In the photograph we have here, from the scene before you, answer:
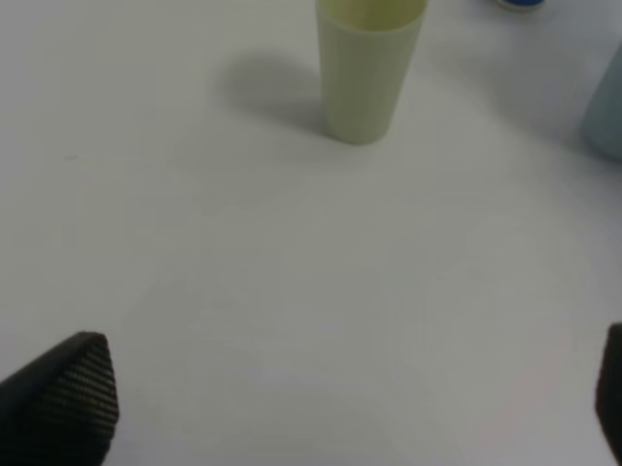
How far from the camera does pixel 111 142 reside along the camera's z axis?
0.45 meters

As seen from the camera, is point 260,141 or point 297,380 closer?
point 297,380

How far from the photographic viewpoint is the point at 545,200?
419 mm

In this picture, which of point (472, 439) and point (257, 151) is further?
point (257, 151)

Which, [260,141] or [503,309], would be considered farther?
[260,141]

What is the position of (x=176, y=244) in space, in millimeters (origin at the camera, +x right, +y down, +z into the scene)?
(-89, 10, 393)

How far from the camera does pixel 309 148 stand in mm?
451

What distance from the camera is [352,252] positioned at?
389 mm

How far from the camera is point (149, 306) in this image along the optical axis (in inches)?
14.27

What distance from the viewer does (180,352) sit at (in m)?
0.34

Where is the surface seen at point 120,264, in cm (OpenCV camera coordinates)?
(-12.2, 2.3, 38.2)

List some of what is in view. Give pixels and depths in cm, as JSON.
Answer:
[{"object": "pale green cup", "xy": [368, 68], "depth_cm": 37.7}]

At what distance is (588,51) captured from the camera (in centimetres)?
52.8

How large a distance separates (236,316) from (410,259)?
0.12m

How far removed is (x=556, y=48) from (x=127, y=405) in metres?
0.46

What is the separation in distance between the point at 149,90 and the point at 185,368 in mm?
254

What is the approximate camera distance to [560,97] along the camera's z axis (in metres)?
0.49

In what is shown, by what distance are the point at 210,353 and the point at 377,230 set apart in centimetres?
13.8
